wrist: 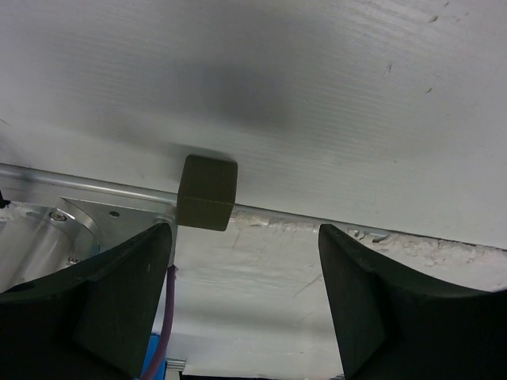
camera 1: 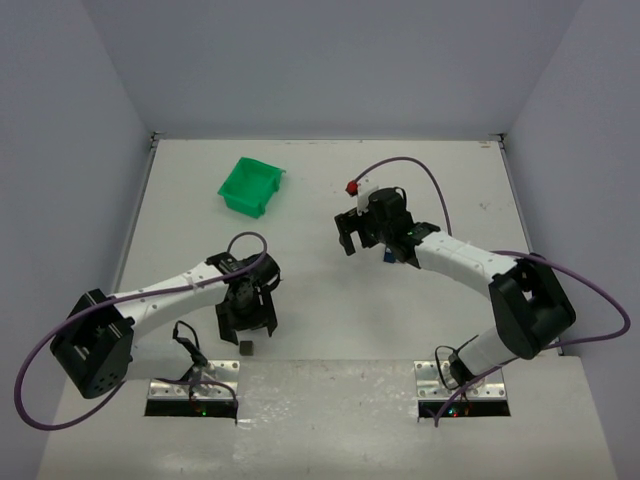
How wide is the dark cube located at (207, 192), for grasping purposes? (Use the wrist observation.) A gripper closing on the dark cube located at (207, 192) needs an opening of about 2.9 cm.
